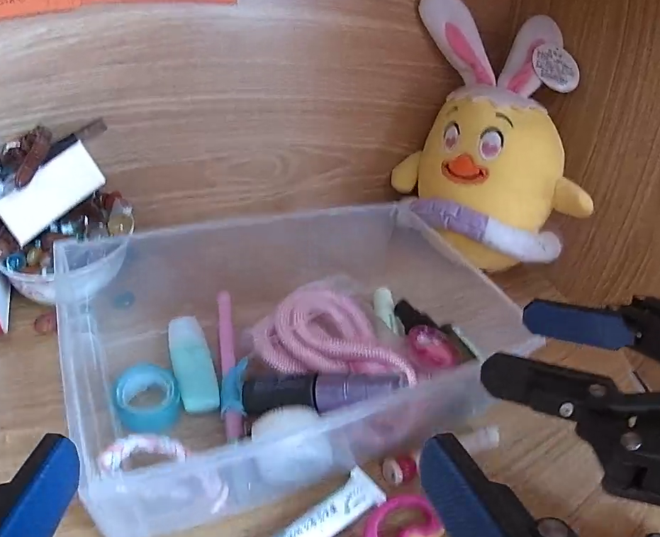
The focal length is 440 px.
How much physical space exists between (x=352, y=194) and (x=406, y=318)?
0.645ft

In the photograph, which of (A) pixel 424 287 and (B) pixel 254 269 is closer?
(B) pixel 254 269

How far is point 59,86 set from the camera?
25.8 cm

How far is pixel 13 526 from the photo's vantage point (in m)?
0.056

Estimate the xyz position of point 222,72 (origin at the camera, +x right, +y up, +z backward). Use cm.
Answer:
(-8.0, 16.2, -32.2)

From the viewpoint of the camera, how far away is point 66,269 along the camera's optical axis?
21.8 cm

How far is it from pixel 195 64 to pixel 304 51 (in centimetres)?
9.6

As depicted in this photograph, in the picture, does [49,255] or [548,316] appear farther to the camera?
[49,255]

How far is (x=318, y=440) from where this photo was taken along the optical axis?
16.9 centimetres

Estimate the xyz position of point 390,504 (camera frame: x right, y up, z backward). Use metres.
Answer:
(0.036, -0.121, -0.203)

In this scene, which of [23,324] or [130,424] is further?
[23,324]

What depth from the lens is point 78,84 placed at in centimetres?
26.6

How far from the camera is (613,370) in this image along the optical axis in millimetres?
350

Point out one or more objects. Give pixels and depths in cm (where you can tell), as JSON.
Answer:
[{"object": "white tube", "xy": [315, 527], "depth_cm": 18.2}, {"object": "purple marker", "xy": [320, 389], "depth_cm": 21.2}, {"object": "yellow chick plush", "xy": [493, 177], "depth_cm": 36.0}, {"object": "blue tape roll", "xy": [149, 395], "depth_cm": 22.6}, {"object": "clear plastic box", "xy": [180, 499]}, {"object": "pink rope", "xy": [320, 326]}]

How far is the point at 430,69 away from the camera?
1.379 ft

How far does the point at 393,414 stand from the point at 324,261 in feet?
0.525

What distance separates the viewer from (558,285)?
0.442m

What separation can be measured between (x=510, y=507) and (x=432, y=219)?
0.321 m
